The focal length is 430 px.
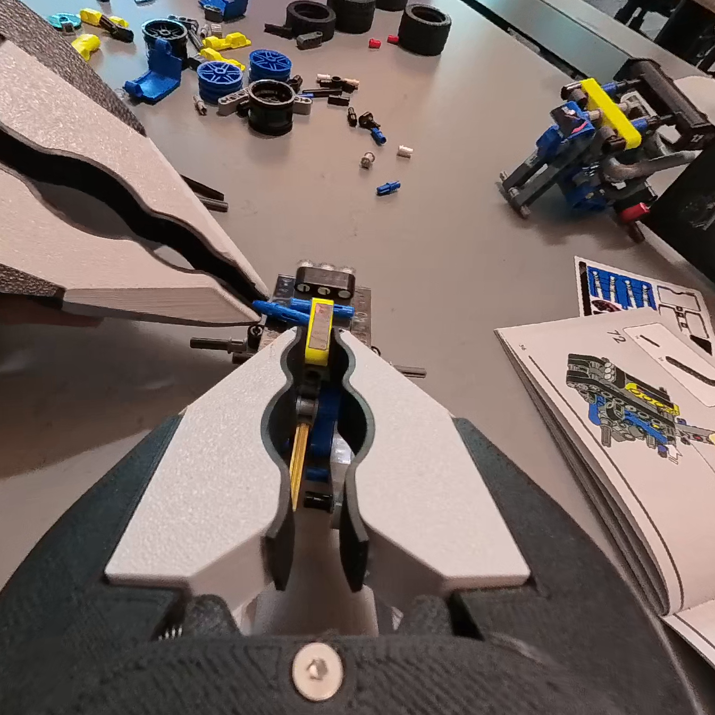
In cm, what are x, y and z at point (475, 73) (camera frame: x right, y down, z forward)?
(9.8, -24.8, 39.8)

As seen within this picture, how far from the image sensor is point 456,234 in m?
0.271

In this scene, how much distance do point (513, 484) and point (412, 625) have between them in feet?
0.112

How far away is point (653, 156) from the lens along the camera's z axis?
0.945 feet

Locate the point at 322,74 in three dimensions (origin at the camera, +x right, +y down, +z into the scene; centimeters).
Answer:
(-3.1, -22.4, 34.7)

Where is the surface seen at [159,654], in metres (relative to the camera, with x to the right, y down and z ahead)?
(-0.024, 0.035, 0.047)

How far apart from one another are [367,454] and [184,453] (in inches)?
1.42

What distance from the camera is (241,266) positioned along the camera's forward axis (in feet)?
0.489

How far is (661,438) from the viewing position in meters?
0.198

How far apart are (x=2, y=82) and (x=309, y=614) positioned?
18.4cm

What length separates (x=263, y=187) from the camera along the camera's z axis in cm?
25.7

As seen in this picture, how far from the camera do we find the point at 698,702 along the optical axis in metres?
0.155

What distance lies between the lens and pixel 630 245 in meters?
0.300

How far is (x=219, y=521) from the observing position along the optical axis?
68 mm

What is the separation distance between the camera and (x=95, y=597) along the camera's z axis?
0.056 m
